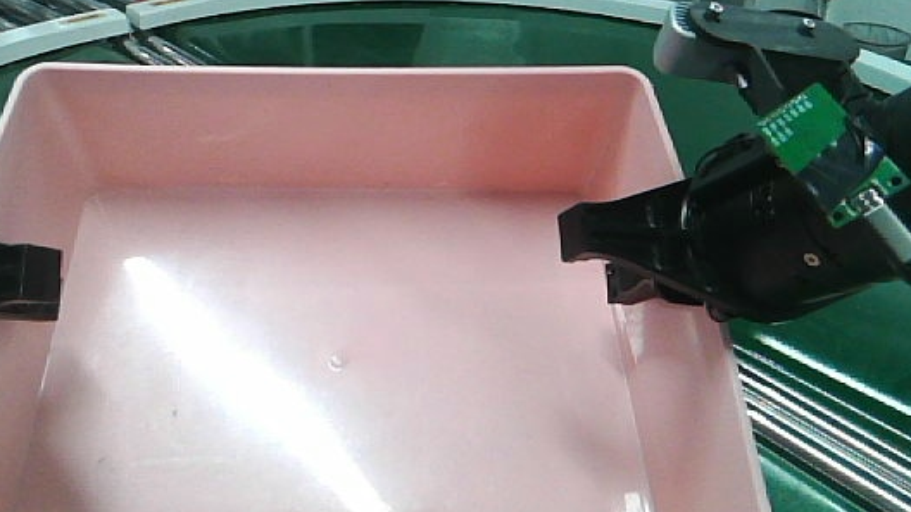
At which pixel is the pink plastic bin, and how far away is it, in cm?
(313, 319), 45.7 cm
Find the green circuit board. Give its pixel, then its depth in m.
(808, 135), 0.280 m
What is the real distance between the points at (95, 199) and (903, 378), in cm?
70.3
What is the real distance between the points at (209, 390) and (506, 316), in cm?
16.1
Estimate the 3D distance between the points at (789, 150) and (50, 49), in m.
1.452
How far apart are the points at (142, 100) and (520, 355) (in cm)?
23.9
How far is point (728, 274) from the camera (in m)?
0.334
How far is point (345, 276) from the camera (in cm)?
47.5
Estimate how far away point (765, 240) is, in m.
0.311
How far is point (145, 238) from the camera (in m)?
0.483
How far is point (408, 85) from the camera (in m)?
0.444
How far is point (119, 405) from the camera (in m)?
0.428
